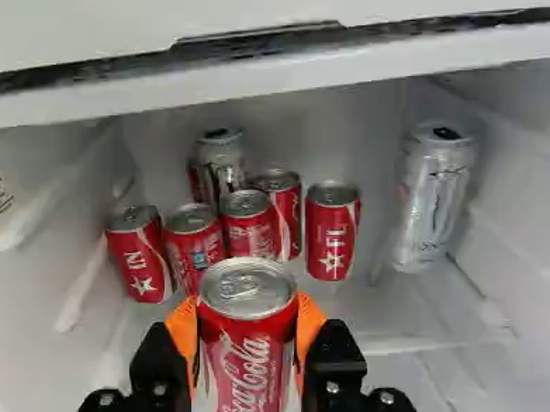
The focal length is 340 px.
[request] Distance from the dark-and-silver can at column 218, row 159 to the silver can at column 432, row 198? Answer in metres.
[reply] about 0.218m
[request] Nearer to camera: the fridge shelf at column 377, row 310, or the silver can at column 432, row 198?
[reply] the silver can
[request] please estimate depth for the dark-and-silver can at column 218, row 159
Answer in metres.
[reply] about 0.363m
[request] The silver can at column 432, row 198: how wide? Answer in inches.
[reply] about 2.2in
